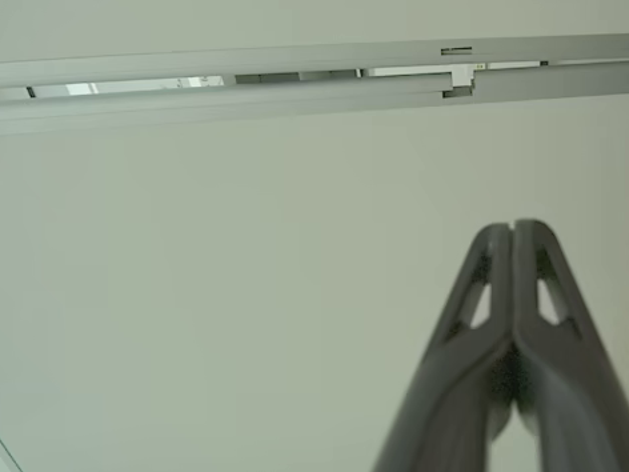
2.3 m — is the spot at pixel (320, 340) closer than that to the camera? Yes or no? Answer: yes
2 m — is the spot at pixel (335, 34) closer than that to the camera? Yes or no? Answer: yes
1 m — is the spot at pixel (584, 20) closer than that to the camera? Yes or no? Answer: yes
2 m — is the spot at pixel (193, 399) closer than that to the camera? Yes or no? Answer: yes
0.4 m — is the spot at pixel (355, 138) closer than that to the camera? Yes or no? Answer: no
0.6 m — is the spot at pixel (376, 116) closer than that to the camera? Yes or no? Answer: no
